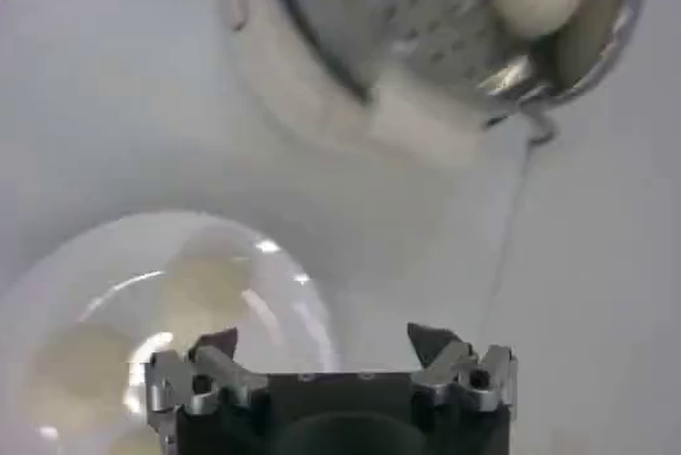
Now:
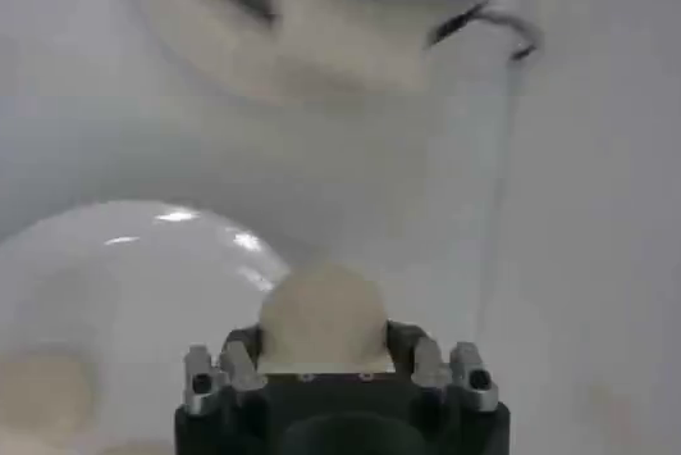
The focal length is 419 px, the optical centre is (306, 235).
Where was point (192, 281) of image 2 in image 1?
[223, 292]
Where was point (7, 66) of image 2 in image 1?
[104, 82]
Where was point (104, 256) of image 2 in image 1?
[153, 258]
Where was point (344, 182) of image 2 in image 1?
[367, 228]
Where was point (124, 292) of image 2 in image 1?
[164, 292]
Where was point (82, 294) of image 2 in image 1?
[128, 287]
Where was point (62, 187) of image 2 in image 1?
[129, 192]
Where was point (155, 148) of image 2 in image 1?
[212, 171]
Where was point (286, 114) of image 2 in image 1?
[327, 160]
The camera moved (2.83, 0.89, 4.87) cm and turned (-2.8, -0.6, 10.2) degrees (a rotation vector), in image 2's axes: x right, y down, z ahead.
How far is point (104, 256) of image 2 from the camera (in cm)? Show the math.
Same point in image 1: (153, 258)
Lens distortion: small
With the camera's turn undone = (153, 258) rotated by (2.8, 0.6, -10.2) degrees = (163, 264)
Disparity in x = 163 - 104 = 59 px
Pixels from centre = 163 - 306 = -143 px
Depth = (focal length · move right - pixels from centre · move ahead) / disparity = (419 · 2.83 - (-143) · 4.87) / 59 = (1185.77 - (-696.41)) / 59 = 1882.18 / 59 = 31.9 cm
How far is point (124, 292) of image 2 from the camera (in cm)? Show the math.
Same point in image 1: (164, 292)
Lens distortion: small
With the camera's turn undone = (164, 292) rotated by (2.8, 0.6, -10.2) degrees = (180, 295)
Disparity in x = 180 - 124 = 56 px
Pixels from centre = 180 - 306 = -126 px
Depth = (focal length · move right - pixels from centre · move ahead) / disparity = (419 · 2.83 - (-126) · 4.87) / 56 = (1185.77 - (-613.62)) / 56 = 1799.39 / 56 = 32.1 cm
